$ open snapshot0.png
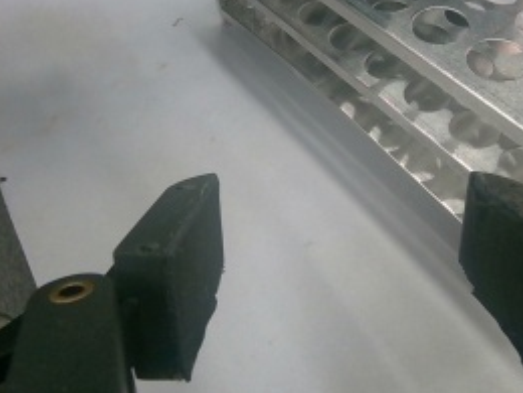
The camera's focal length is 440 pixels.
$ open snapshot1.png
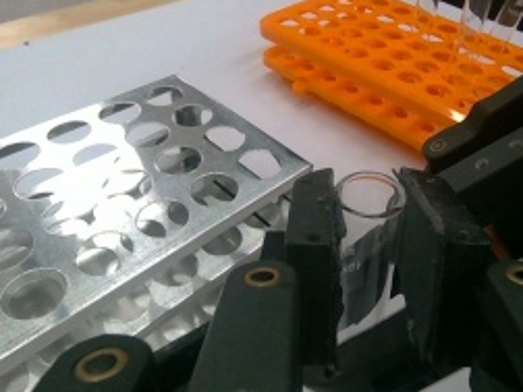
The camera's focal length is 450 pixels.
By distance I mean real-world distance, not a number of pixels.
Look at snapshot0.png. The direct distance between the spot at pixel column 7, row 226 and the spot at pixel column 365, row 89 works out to 109.2 cm.
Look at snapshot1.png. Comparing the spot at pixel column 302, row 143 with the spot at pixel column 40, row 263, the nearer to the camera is the spot at pixel column 40, row 263.
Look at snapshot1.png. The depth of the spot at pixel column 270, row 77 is 37.6 cm.
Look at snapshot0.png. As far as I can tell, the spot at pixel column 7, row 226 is 106.7 cm from the camera.
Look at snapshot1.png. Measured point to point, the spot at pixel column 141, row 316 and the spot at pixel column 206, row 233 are 4.2 cm apart.
